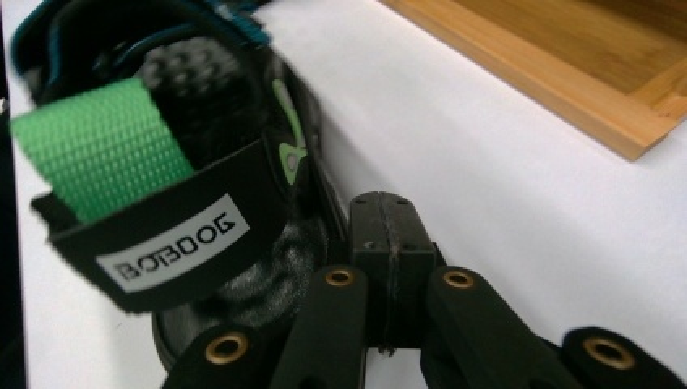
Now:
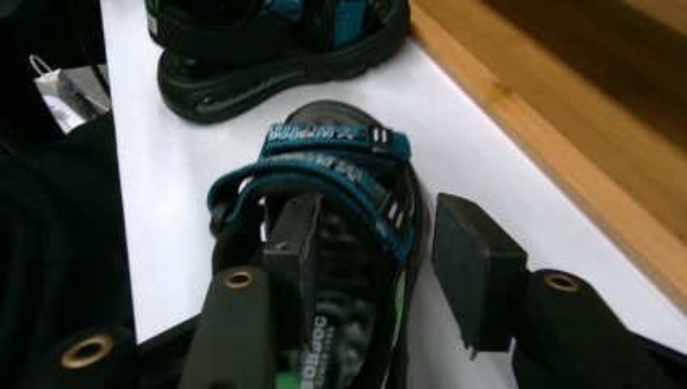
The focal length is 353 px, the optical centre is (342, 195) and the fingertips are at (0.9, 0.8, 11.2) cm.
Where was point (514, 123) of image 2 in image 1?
[420, 8]
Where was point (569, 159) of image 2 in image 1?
[477, 28]
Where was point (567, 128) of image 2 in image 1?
[475, 5]
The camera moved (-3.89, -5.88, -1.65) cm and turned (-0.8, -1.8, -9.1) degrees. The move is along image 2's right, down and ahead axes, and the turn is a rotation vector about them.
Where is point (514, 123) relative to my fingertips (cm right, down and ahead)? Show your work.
Match in image 1: (420, 8)
Lens distortion: small
Corrected for the turn = (420, 8) rotated by (0.8, 1.8, 9.1) degrees = (462, 16)
Shift in y = 16 - 123 = -107 px
Pixels from centre = 16 - 195 = -179 px
Depth = (focal length * move down - pixels from centre * move ahead) / shift = (353 * (-5.88) - (-179) * (-1.65)) / (-107) = (-2075.64 - 295.35) / (-107) = -2370.99 / (-107) = 22.2 cm
Right of the camera = (x - centre x) * depth / focal length = (514 - 342) * 22.2 / 353 = 10.8 cm
Down from the camera = (y - centre y) * depth / focal length = (123 - 195) * 22.2 / 353 = -4.5 cm
Offset = (right, down, depth) - fingertips = (10.8, -4.5, 22.2) - (0.9, 0.8, 11.2) = (9.9, -5.3, 11.0) cm
Is that point where the fingertips would close? no
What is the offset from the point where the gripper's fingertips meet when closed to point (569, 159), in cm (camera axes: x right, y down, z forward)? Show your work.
Match in image 1: (477, 28)
Lens distortion: small
Corrected for the turn = (477, 28) rotated by (0.8, 1.8, 9.1) degrees = (517, 44)
Shift in y = 44 - 159 = -115 px
Pixels from centre = 44 - 195 = -151 px
Depth = (focal length * move down - pixels from centre * move ahead) / shift = (353 * (-5.88) - (-151) * (-1.65)) / (-115) = (-2075.64 - 249.15) / (-115) = -2324.79 / (-115) = 20.2 cm
Right of the camera = (x - centre x) * depth / focal length = (569 - 342) * 20.2 / 353 = 13.0 cm
Down from the camera = (y - centre y) * depth / focal length = (159 - 195) * 20.2 / 353 = -2.1 cm
Offset = (right, down, depth) - fingertips = (13.0, -2.1, 20.2) - (0.9, 0.8, 11.2) = (12.1, -2.9, 9.0) cm
Is that point where the fingertips would close? no
